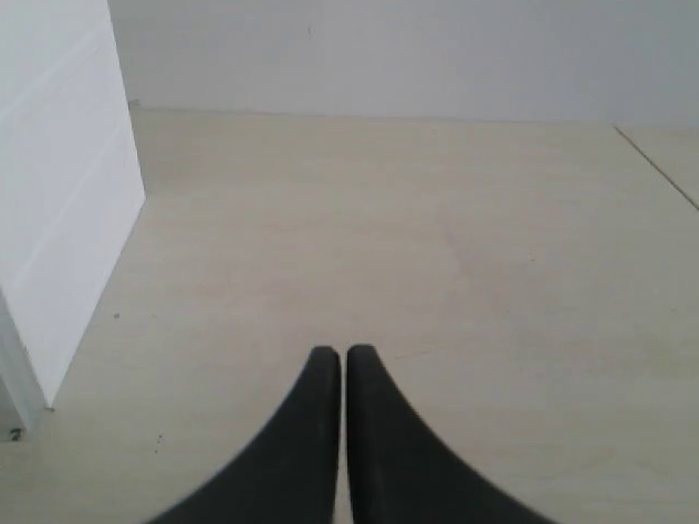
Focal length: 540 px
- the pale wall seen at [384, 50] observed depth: 628 millimeters
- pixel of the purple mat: not in the image
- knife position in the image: no knife in view
